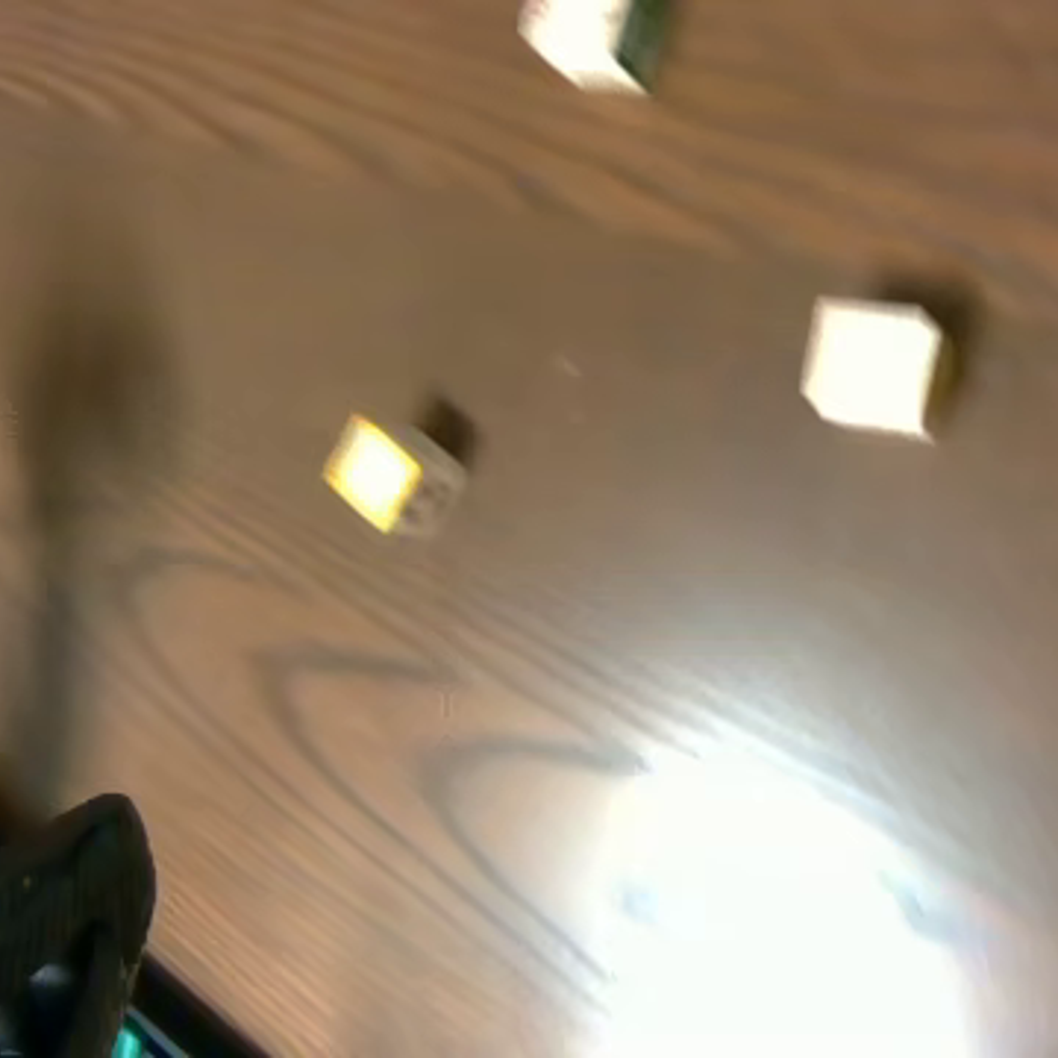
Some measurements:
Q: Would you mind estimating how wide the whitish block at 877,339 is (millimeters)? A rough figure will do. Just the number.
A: 35
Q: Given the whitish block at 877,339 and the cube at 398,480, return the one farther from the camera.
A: cube
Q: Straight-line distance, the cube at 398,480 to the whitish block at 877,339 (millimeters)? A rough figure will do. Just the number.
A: 176
